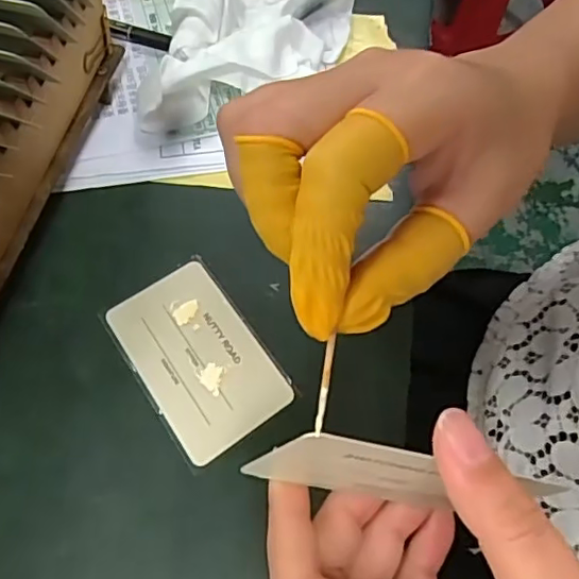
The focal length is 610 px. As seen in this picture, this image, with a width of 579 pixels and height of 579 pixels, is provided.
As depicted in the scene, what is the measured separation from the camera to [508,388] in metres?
0.41

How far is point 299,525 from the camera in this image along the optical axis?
0.20 meters

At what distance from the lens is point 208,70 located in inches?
12.87

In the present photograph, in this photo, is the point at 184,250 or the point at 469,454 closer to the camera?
the point at 469,454

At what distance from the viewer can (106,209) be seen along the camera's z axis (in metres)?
0.32

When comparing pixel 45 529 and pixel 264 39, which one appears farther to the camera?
pixel 264 39

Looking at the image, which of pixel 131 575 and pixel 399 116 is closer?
pixel 399 116

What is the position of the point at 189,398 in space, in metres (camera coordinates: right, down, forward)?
(-0.046, 0.047, 0.283)

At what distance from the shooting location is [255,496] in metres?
0.27

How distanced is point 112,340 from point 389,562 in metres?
0.15

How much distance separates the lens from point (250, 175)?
17.1 cm

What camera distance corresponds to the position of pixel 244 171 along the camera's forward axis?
17.2 centimetres

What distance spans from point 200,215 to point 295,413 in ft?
0.38

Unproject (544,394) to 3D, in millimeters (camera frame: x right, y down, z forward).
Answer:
(146, 57, 383)

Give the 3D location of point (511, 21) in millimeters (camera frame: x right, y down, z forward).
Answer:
(489, -596, 1315)

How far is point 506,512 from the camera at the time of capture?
0.17 metres

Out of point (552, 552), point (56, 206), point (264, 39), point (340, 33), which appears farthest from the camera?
point (340, 33)

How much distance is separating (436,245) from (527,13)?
1392mm

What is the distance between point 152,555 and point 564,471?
22.4 centimetres

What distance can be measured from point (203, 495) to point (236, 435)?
0.090 ft

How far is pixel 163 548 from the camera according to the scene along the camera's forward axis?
10.23 inches

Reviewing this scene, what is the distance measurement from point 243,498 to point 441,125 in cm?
17.8

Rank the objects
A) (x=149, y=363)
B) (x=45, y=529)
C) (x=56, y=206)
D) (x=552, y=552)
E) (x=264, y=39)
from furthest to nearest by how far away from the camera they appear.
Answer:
1. (x=264, y=39)
2. (x=56, y=206)
3. (x=149, y=363)
4. (x=45, y=529)
5. (x=552, y=552)
